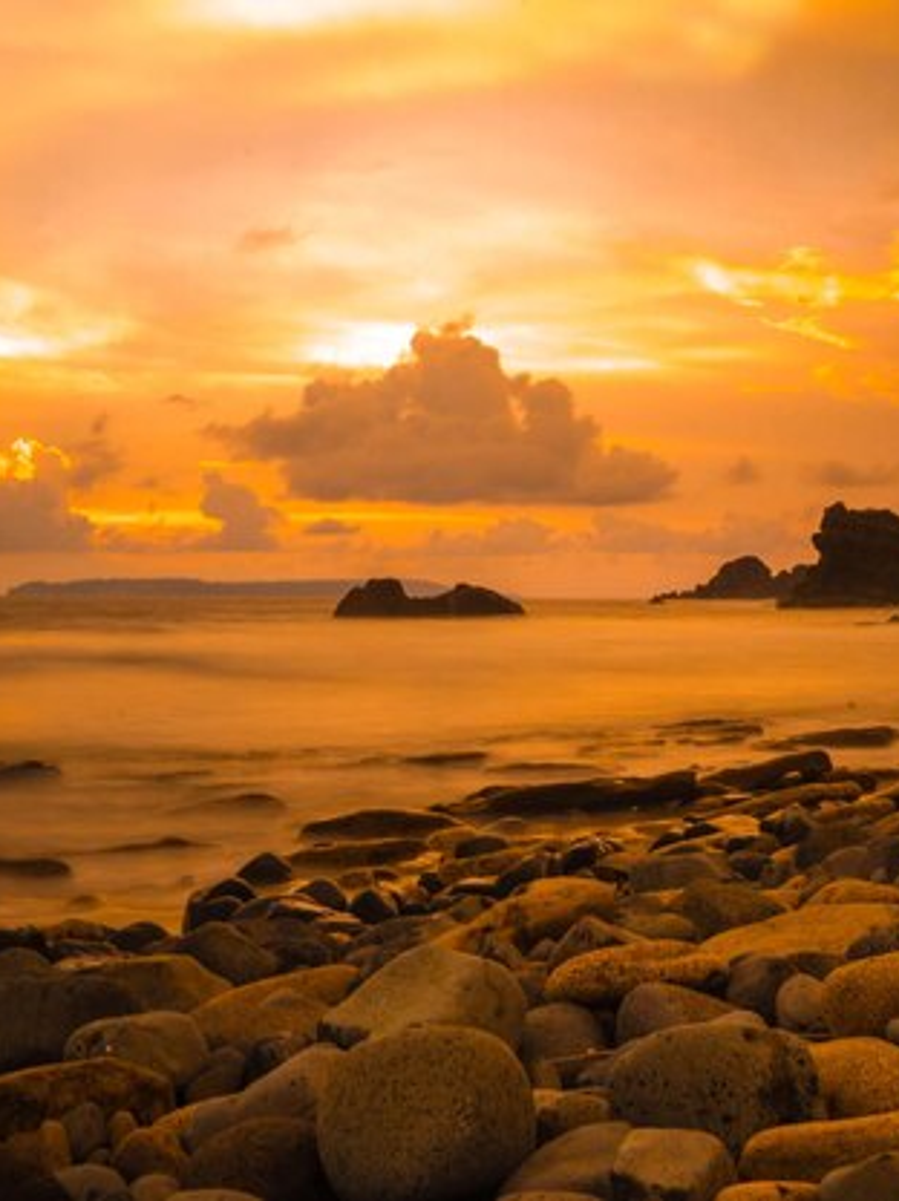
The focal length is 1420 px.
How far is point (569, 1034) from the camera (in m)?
5.074
